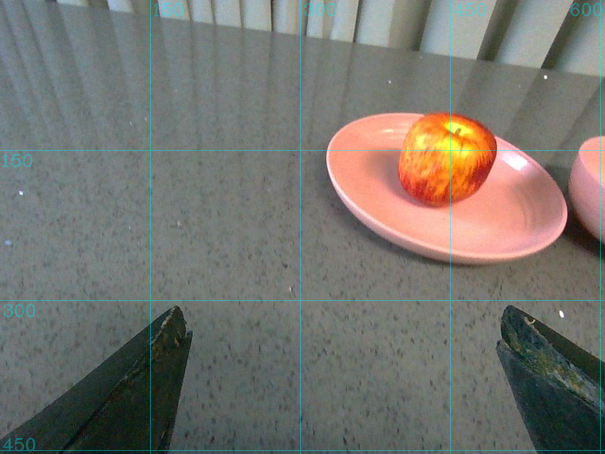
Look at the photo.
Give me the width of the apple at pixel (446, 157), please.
0.067 meters.
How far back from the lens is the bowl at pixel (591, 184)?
0.277 meters.
